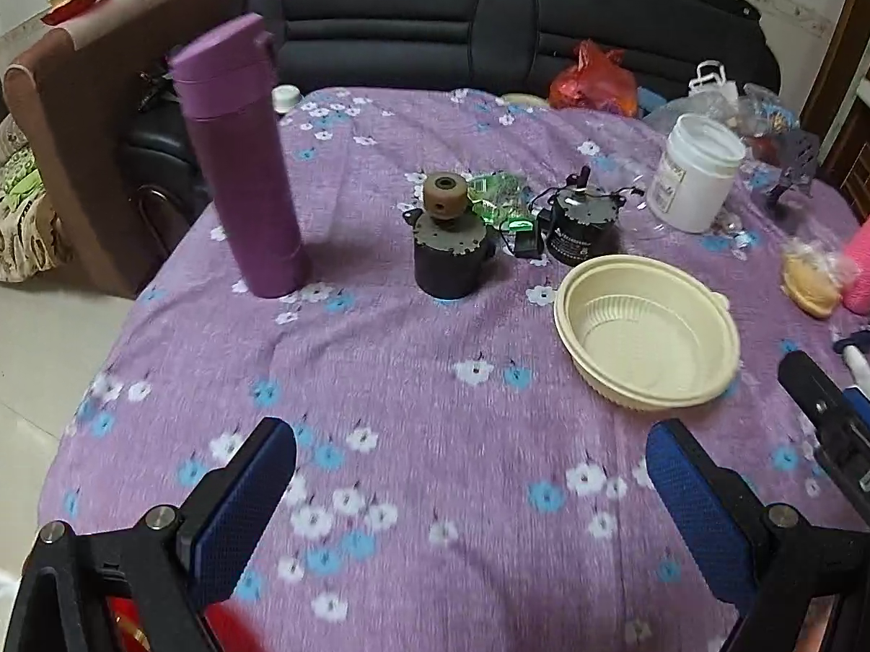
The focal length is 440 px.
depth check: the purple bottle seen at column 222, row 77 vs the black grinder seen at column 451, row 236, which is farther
the black grinder
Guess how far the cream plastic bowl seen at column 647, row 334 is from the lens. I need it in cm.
roughly 35.6 cm
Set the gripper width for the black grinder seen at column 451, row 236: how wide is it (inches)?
roughly 2.3 in
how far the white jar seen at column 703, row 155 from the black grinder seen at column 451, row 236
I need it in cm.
roughly 26.0 cm
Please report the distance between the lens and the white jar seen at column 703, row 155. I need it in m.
roughly 0.374 m
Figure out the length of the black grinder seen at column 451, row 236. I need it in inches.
roughly 4.0 in
